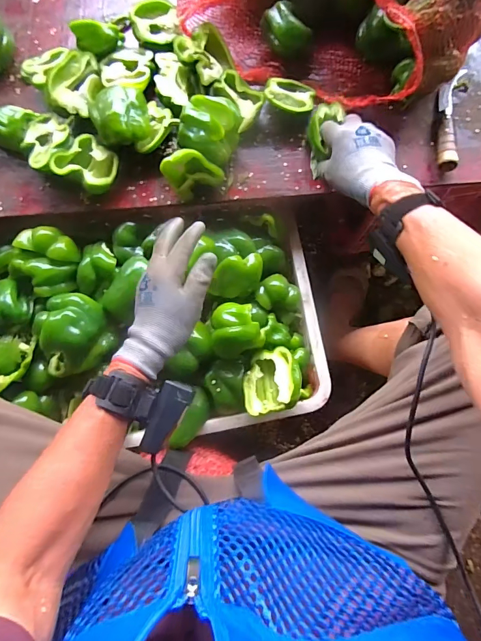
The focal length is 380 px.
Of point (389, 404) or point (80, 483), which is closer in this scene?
point (80, 483)

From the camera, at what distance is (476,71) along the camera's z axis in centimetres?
54.0

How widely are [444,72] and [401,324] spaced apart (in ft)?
1.130

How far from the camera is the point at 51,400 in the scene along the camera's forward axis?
571mm

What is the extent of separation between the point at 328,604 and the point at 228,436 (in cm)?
53.0

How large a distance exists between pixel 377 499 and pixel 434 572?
8.7 cm

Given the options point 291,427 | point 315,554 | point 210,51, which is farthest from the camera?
point 291,427

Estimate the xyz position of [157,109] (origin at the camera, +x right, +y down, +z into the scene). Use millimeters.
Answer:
(-119, -304, 513)

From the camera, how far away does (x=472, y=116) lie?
1.734 feet

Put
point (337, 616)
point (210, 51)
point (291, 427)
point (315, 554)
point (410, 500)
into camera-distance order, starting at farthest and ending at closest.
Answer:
1. point (291, 427)
2. point (210, 51)
3. point (410, 500)
4. point (315, 554)
5. point (337, 616)

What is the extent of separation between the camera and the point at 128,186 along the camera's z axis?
532 millimetres

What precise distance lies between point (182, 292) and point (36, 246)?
0.965 ft

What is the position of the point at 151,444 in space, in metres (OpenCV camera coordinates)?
(-0.086, 0.117, 0.379)

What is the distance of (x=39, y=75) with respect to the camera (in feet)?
1.741

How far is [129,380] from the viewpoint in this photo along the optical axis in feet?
1.213

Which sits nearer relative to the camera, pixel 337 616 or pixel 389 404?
pixel 337 616

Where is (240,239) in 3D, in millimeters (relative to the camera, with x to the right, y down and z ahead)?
(-1, -122, 548)

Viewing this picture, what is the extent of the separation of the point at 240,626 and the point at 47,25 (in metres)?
0.818

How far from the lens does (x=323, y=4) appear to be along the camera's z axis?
1.749 feet

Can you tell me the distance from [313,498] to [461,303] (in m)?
0.250

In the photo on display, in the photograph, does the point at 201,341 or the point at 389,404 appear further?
the point at 201,341

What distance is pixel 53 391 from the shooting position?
22.58 inches

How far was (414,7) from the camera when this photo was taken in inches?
17.08
